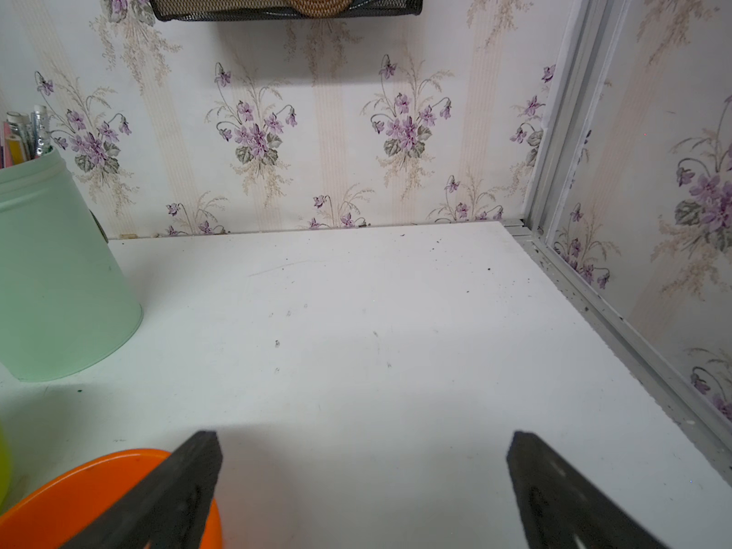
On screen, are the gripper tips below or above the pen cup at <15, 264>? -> below
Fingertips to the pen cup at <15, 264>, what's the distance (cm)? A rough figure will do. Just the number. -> 27
